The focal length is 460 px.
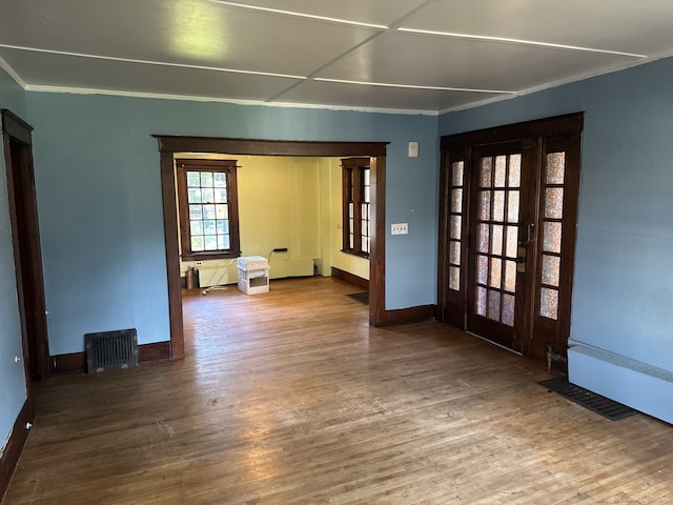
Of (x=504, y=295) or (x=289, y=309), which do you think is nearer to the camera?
(x=504, y=295)

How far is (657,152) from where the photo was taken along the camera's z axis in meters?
3.28

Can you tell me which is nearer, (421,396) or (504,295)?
(421,396)

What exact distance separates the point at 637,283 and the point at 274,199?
6.18m

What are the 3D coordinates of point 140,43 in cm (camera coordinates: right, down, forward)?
(-118, -126, 279)

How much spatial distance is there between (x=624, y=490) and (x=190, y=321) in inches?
191

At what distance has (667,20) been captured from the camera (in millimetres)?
2496

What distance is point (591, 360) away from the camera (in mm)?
3705

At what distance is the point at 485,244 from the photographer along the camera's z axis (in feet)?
16.3

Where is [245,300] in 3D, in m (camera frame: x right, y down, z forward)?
(-1.40, 0.73, 7.11)

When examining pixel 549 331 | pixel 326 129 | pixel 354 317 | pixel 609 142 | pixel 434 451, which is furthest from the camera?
pixel 354 317

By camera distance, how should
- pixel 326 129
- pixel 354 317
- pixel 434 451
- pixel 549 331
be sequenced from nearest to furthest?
pixel 434 451
pixel 549 331
pixel 326 129
pixel 354 317

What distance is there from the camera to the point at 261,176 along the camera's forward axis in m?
8.36

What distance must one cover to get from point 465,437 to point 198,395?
6.93 feet

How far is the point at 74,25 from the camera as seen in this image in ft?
8.15

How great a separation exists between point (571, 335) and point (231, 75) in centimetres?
354

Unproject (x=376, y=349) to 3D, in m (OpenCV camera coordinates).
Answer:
(0.42, 1.01, 4.80)

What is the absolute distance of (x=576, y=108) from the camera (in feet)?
12.6

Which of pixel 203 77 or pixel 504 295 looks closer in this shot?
pixel 203 77

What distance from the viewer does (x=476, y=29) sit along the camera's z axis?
102 inches

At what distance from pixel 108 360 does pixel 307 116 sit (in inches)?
123

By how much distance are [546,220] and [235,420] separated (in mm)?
3143

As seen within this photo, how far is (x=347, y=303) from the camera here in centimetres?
675
